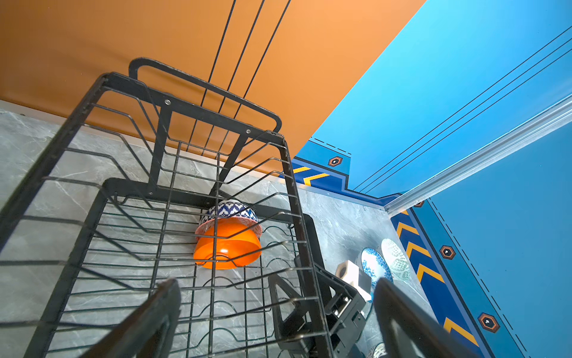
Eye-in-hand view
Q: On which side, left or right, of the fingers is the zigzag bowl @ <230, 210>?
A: Left.
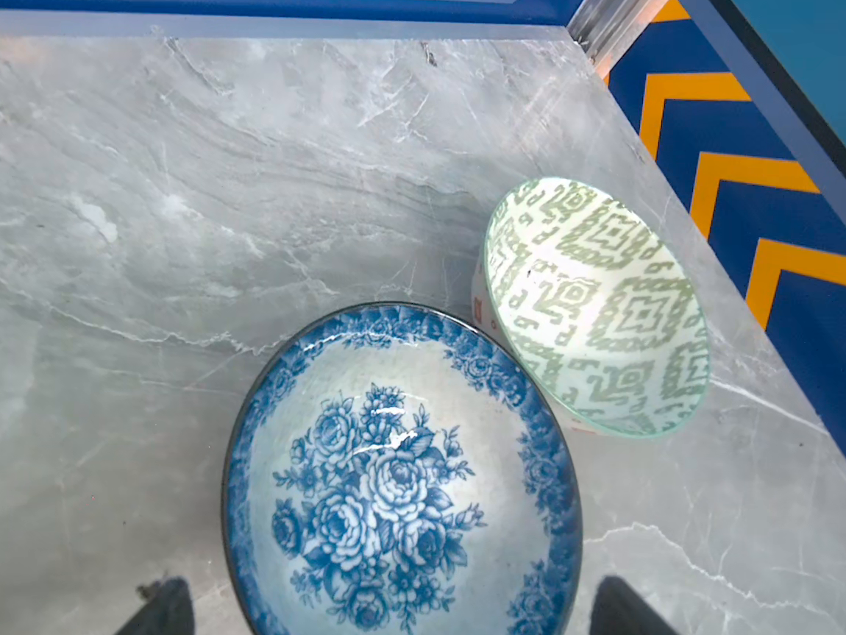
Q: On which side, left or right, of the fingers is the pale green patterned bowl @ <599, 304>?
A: Right.
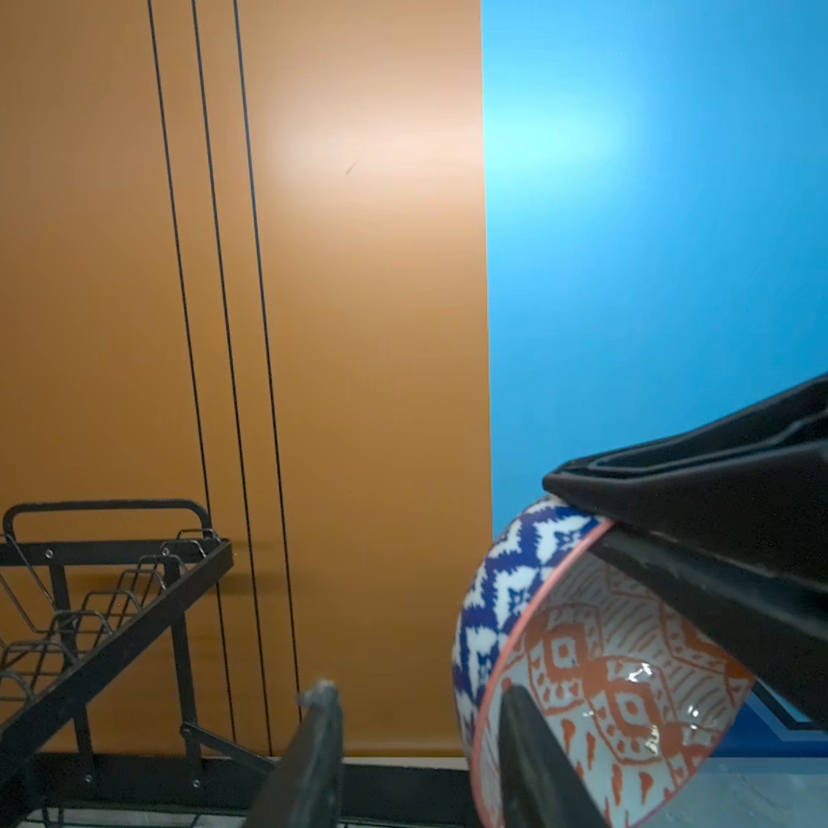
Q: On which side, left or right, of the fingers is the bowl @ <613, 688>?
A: Right.
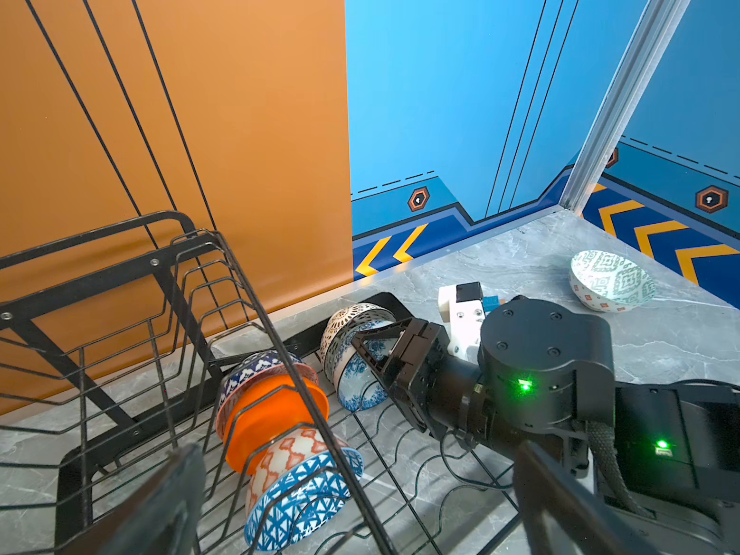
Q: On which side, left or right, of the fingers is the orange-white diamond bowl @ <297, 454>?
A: Left.
